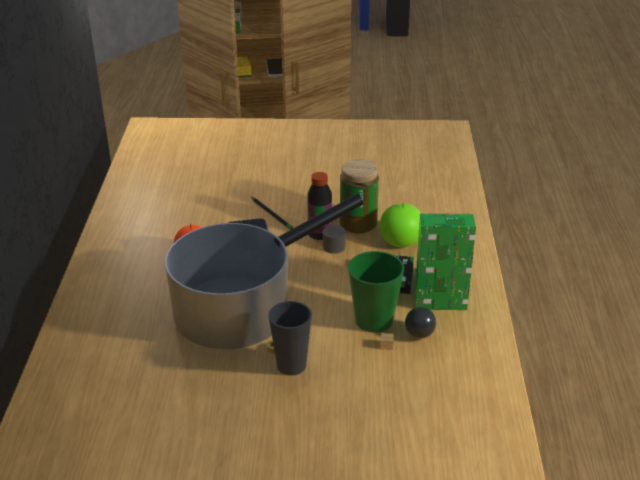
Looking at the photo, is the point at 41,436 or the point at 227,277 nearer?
the point at 41,436

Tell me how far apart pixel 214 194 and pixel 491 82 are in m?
2.455

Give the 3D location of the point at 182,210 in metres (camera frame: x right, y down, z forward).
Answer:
(-0.273, -0.059, 1.860)

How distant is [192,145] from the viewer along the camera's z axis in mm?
2078

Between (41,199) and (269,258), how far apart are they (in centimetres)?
47.2

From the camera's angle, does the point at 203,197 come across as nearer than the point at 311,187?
No

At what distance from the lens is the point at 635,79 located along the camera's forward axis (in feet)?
13.457

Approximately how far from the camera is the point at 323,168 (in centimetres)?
199.1

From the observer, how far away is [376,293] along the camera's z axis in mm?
1488

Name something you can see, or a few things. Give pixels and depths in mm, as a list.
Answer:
- pot (233, 271): 1666 mm
- cup (375, 296): 1493 mm

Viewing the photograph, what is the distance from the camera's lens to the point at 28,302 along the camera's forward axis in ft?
5.564

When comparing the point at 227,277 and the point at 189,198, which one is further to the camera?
the point at 189,198

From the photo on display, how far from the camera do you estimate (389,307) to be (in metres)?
1.519

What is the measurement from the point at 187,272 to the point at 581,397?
1323mm

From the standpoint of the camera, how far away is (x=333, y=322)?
1.572 m

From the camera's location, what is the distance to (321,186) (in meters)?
1.716

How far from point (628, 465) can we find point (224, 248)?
125.7 centimetres

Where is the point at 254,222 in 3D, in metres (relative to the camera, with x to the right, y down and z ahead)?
(-0.127, -0.034, 1.808)
